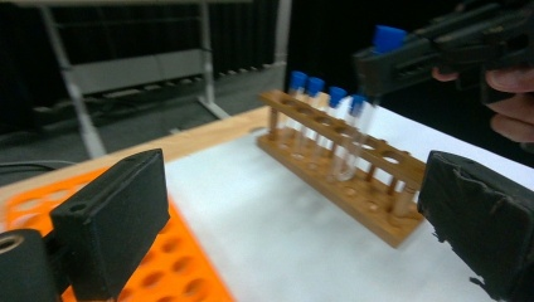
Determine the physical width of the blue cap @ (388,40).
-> 17 millimeters
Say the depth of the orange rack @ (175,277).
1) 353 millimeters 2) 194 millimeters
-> 2
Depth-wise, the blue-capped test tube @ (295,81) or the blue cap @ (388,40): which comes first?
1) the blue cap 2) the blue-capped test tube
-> 1
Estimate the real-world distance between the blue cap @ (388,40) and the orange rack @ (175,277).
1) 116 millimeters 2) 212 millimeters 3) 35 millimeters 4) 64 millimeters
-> 2
